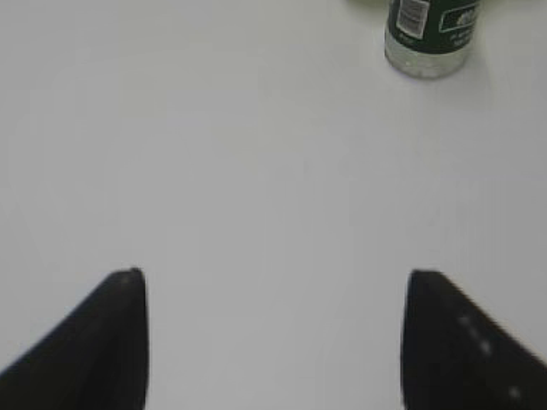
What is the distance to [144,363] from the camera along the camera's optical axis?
118 mm

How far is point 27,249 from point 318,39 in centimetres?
25.0

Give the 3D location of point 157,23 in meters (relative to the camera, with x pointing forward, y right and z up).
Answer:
(0.517, -0.088, 0.137)

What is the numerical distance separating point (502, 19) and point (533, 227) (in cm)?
18.8

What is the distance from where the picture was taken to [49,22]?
51.7cm

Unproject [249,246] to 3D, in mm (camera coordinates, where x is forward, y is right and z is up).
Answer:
(400, -13, -24)

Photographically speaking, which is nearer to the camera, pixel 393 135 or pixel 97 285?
pixel 97 285

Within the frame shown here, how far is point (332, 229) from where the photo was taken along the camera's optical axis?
40.7 centimetres

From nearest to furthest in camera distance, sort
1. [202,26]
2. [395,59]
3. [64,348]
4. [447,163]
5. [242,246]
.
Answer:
[64,348]
[242,246]
[447,163]
[395,59]
[202,26]

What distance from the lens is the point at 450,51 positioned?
0.461 meters

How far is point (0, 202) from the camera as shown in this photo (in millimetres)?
418

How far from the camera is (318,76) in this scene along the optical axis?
48.2 cm

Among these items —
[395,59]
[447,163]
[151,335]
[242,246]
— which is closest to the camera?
[151,335]

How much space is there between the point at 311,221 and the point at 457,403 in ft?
1.038

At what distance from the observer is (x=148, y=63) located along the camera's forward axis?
0.490 metres

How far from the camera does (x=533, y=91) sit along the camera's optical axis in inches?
18.68

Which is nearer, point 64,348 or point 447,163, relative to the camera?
point 64,348

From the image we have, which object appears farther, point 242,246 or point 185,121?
point 185,121

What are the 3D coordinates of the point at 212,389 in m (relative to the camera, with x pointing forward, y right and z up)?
(0.352, -0.030, -0.089)

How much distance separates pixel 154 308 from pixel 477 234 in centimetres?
18.5

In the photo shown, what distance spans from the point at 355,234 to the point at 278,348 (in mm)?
82

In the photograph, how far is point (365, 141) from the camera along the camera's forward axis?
17.61 inches

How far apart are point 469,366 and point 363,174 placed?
13.58 inches
